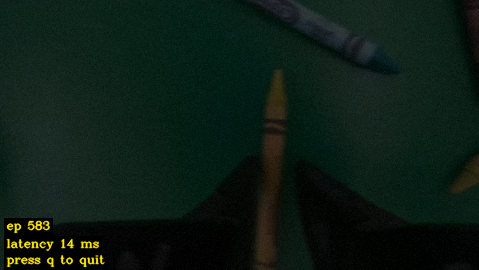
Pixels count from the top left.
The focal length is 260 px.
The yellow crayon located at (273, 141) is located 14mm from the end effector's fingertips.
